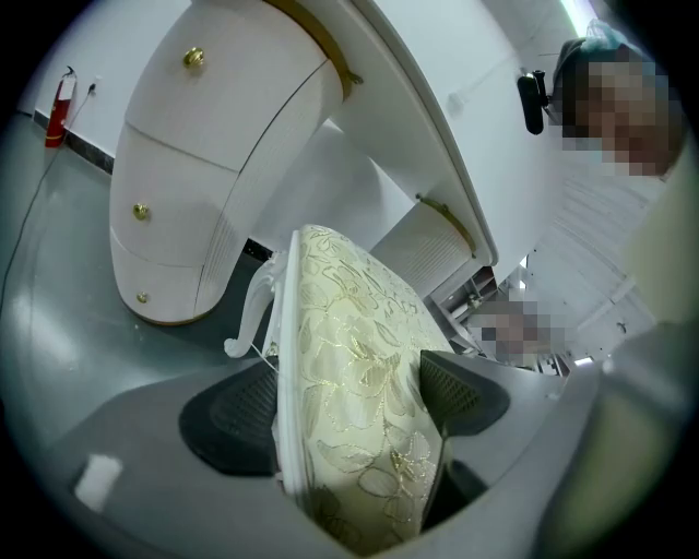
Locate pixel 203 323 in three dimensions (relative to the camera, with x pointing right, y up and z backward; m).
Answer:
(-0.392, -0.125, -0.347)

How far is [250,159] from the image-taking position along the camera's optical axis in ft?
0.751

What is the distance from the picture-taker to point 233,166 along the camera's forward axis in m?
0.214

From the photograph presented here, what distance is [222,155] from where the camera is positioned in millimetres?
186

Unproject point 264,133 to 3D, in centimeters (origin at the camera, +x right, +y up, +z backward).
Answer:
(-14.2, 24.0, -20.4)

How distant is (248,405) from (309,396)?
0.025 m

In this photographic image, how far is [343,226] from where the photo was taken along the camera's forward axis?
55.0 centimetres

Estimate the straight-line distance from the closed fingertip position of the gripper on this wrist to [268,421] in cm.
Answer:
7.1

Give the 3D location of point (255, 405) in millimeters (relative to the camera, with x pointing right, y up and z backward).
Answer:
(-38, -52, -51)

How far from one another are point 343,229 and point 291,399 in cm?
54.2

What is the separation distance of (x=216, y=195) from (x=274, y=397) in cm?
33.7

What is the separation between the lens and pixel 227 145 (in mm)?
180

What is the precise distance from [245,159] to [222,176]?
4.8 centimetres

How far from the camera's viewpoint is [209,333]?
34.1 centimetres

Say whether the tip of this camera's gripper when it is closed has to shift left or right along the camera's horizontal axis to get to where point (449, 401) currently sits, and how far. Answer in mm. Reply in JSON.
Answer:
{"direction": "right", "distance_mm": 37}

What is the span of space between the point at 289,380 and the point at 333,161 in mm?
514

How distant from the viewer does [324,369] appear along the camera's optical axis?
0.220 ft

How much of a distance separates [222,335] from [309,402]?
45.8 centimetres

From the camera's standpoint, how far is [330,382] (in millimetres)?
64

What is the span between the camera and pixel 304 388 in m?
0.060

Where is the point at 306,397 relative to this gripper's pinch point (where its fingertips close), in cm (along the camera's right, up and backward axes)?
(-2.6, 0.4, 5.2)
